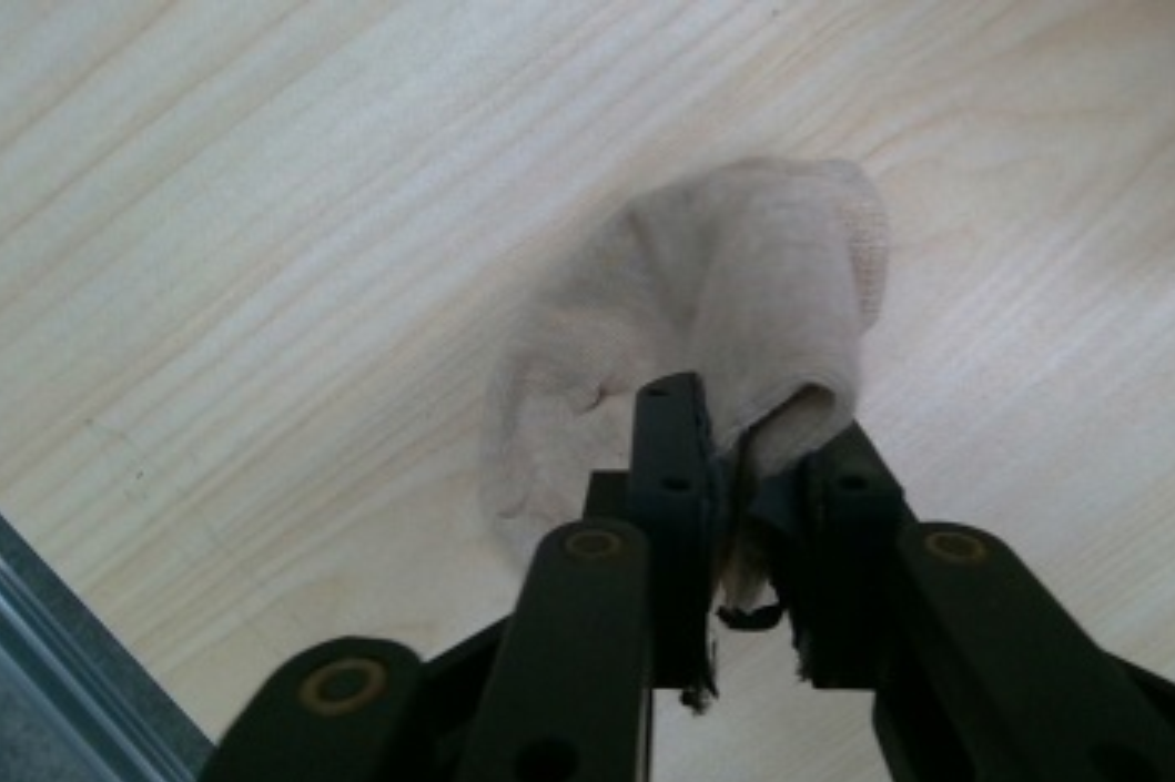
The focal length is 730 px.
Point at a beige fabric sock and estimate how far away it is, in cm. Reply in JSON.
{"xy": [730, 321], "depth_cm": 9.9}
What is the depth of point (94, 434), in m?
0.158
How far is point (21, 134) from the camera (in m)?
0.149
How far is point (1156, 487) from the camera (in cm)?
16.1
